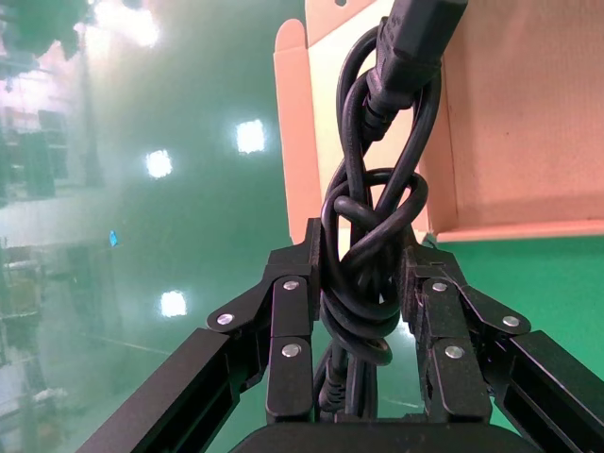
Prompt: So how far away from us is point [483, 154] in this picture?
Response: 14.8 in.

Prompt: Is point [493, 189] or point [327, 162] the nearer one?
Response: Point [493, 189].

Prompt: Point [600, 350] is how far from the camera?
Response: 12.9 in.

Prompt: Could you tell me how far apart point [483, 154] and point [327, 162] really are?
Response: 7.1 in.

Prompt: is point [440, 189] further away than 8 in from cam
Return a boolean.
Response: True

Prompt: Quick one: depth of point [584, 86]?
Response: 12.4 in.

